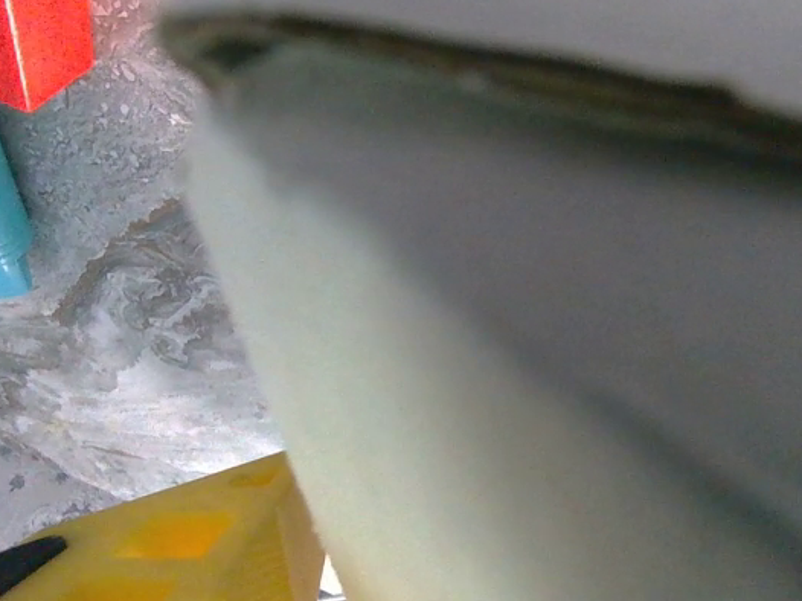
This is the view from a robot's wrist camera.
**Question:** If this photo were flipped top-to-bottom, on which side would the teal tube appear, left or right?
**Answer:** left

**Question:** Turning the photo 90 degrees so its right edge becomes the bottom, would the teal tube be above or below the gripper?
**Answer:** above

